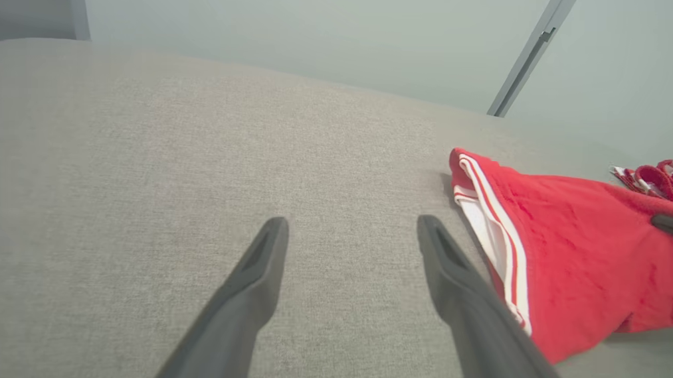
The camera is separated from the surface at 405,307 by 8.5 in.
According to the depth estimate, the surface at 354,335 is 7.7 in from the camera.
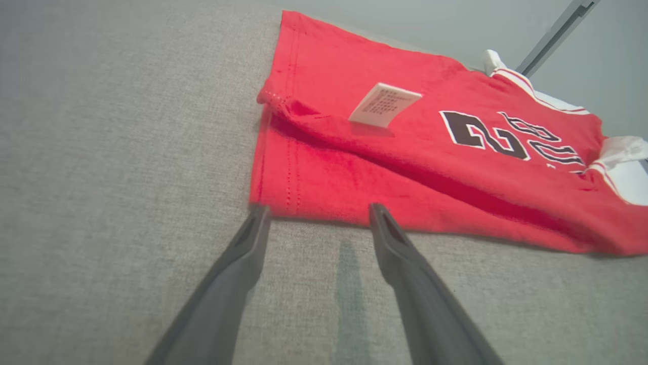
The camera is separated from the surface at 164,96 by 6.0 in.
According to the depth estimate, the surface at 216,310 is 2.4 in from the camera.
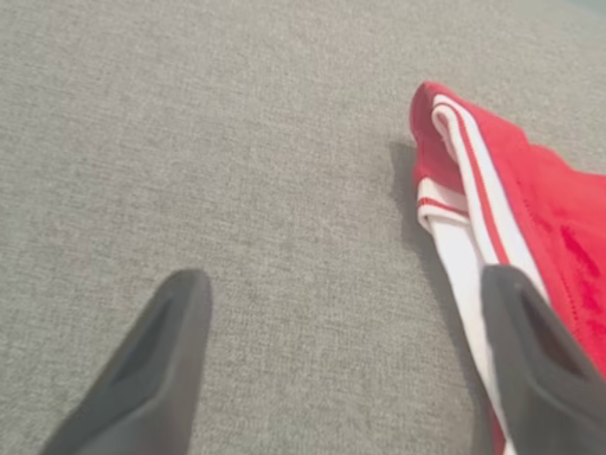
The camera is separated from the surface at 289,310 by 8.4 in.
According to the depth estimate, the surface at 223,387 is 7.7 in from the camera.
